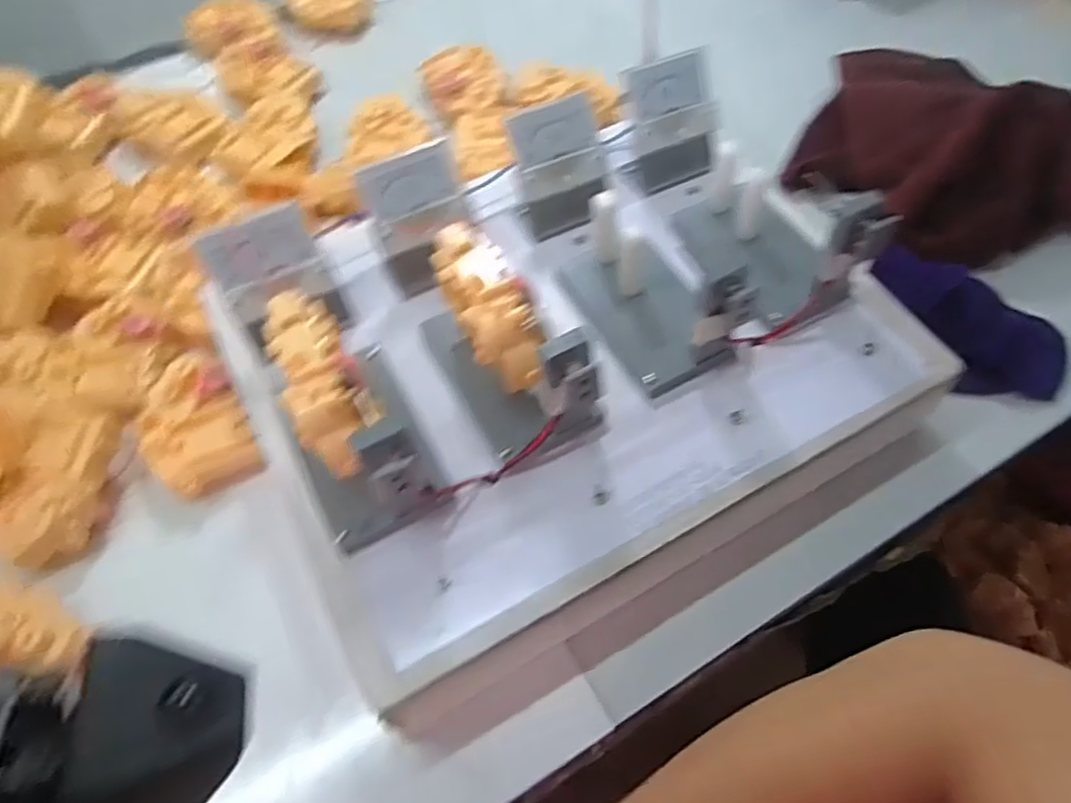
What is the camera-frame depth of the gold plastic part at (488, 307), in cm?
36.1
